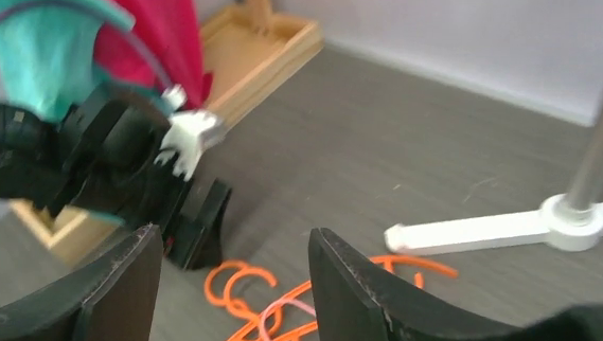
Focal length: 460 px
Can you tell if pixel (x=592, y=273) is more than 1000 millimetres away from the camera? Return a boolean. False
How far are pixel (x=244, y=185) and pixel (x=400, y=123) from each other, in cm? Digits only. 24.0
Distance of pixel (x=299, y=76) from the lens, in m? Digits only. 0.801
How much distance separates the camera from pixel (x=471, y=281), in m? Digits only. 0.499
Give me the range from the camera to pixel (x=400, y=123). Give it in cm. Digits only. 68.0
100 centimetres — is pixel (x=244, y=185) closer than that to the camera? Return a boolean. True
